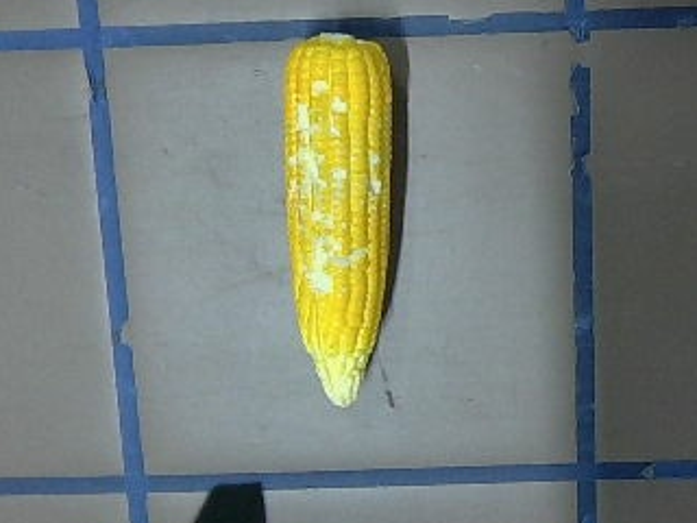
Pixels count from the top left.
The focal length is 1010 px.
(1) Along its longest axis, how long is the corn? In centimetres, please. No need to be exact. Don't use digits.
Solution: eighteen centimetres
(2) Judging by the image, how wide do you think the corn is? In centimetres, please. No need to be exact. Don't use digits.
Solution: five centimetres
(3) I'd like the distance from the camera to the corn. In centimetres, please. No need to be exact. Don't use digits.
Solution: forty-five centimetres
